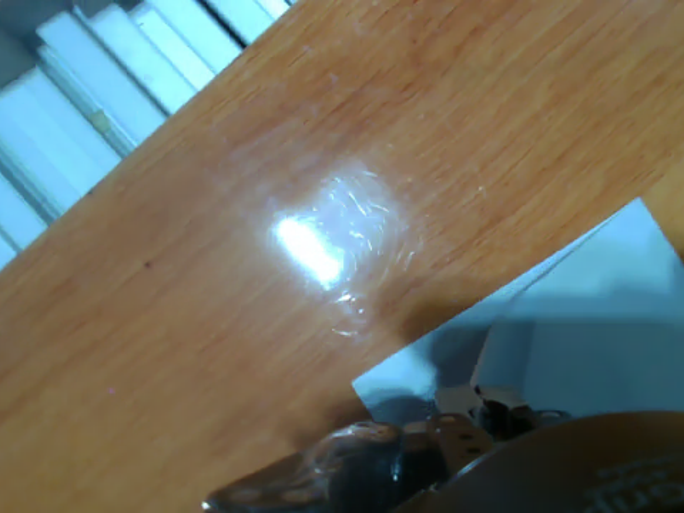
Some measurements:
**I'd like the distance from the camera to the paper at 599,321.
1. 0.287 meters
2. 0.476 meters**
1.

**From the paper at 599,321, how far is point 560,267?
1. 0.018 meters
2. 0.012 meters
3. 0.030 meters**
3.

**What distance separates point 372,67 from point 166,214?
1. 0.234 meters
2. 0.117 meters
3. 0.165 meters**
2.

